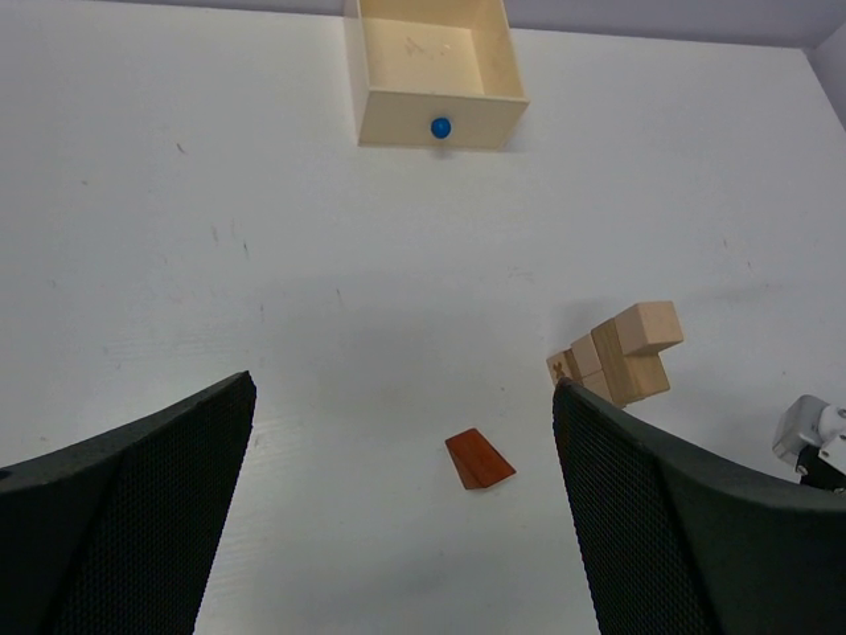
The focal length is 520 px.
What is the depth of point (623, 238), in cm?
54.0
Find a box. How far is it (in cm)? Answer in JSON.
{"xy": [434, 73], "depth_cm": 54.3}
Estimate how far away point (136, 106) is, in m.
0.45
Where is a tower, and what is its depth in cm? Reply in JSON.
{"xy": [620, 355], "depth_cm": 37.3}
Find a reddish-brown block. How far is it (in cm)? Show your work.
Pixel: (479, 459)
Edges: (456, 469), (495, 449)
Apparent span = √((495 − 456)² + (469 − 449)²) = 44 px
True span ≈ 3.4 cm
Depth = focal length × true span ÷ apparent span = 520 × 3.4 ÷ 44 = 40.2 cm
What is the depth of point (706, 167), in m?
0.61
